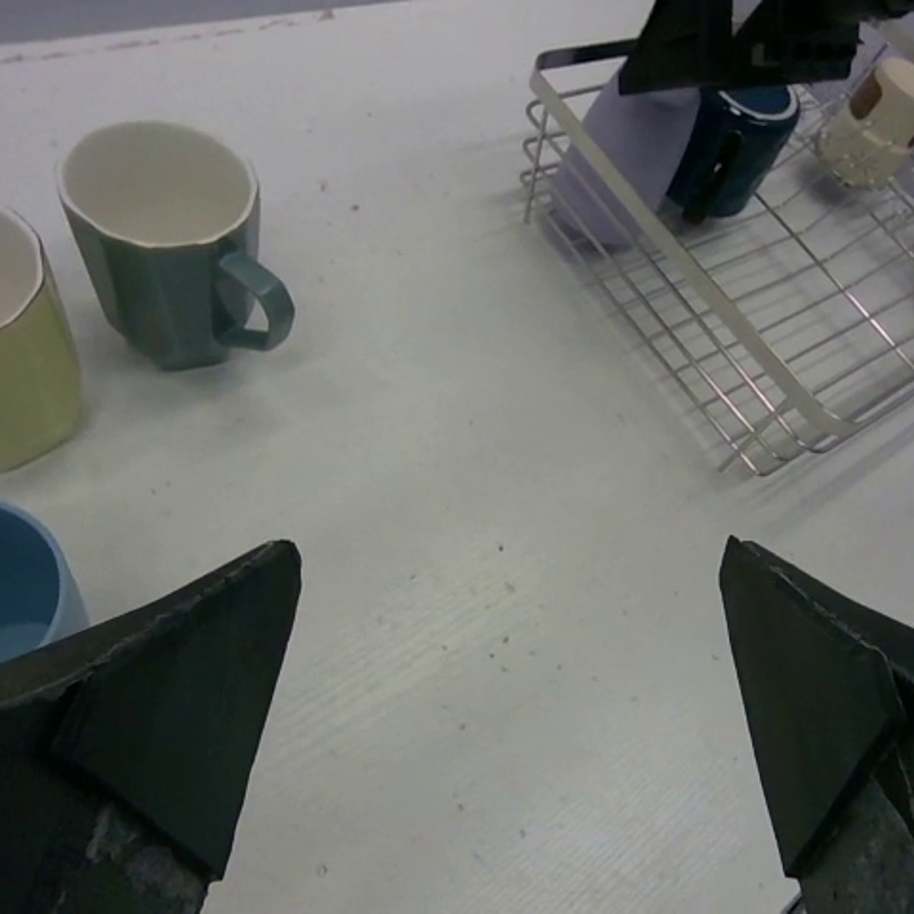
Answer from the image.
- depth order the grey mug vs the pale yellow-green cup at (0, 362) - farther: the grey mug
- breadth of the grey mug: 3.1 inches
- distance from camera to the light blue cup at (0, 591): 11.9 inches
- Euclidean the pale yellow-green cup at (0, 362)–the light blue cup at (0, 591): 3.7 inches
